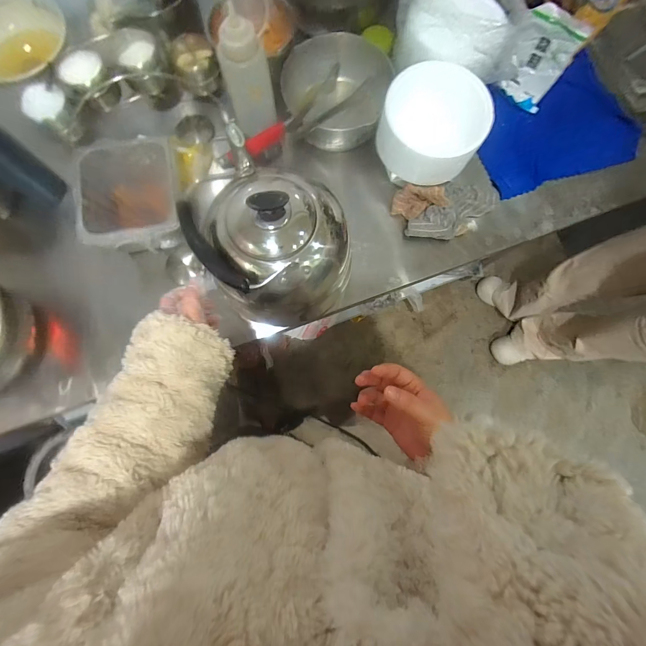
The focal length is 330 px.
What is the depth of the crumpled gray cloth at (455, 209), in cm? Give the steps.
Endpoints: (404, 233), (496, 195)
True size ~ 18.8 cm
Size in pixels = sqrt((496 - 404)**2 + (233 - 195)**2) = 100 px
Distance from the camera = focal length * true size / size in pixels = 330 * 18.8 / 100 = 62.0 cm
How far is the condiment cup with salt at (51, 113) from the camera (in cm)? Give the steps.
Endpoints: (21, 93), (83, 134)
True size ~ 13.2 cm
Size in pixels = sqrt((83 - 21)**2 + (134 - 93)**2) = 74 px
Distance from the camera = focal length * true size / size in pixels = 330 * 13.2 / 74 = 58.9 cm
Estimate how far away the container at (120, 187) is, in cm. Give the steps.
Endpoints: (127, 139), (127, 251)
True size ~ 18.4 cm
Size in pixels = 251 - 139 = 112 px
Distance from the camera = focal length * true size / size in pixels = 330 * 18.4 / 112 = 54.2 cm
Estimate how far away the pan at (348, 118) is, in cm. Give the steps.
Endpoints: (336, 32), (336, 152)
True size ~ 23.1 cm
Size in pixels = 152 - 32 = 120 px
Distance from the camera = focal length * true size / size in pixels = 330 * 23.1 / 120 = 63.5 cm
